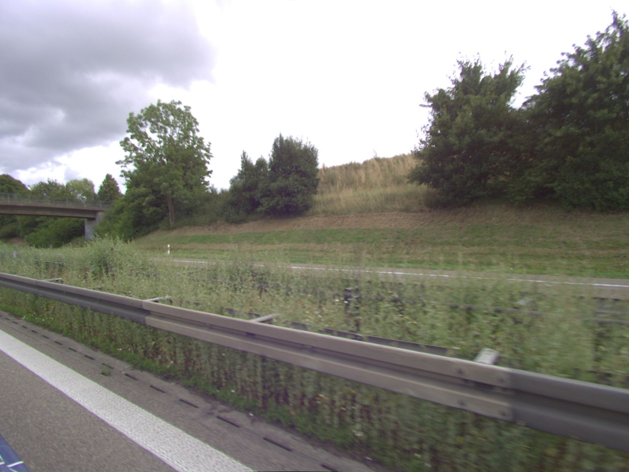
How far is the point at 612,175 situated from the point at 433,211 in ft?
26.8

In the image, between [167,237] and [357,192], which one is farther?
[167,237]

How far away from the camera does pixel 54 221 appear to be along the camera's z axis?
2802 inches

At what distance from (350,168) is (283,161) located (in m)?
9.46

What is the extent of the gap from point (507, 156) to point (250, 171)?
19.6 m

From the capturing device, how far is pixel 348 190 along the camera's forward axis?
3194 cm

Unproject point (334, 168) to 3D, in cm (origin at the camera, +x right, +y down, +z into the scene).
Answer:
(190, -645, 3843)

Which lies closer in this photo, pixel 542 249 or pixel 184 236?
pixel 542 249

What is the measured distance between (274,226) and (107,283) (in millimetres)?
20397

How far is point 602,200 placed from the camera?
1698 centimetres

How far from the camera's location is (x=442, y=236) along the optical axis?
20.2 metres

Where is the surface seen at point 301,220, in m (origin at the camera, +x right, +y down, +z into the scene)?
(-0.96, -1.09, 28.61)

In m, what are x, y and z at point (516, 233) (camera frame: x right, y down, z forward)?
(9.09, -0.10, 18.21)

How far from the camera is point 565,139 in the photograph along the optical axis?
662 inches

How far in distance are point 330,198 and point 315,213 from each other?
6.43 feet

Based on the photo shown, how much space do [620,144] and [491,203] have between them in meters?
5.70

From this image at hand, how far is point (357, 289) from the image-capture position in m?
5.13

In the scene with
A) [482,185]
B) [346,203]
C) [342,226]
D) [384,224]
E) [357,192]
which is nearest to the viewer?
[482,185]

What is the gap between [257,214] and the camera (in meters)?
32.6

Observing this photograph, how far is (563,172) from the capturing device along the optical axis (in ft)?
58.3

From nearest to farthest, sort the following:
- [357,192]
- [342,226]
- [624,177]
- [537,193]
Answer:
[624,177], [537,193], [342,226], [357,192]

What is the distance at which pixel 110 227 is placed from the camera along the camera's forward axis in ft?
182

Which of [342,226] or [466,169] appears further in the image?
[342,226]
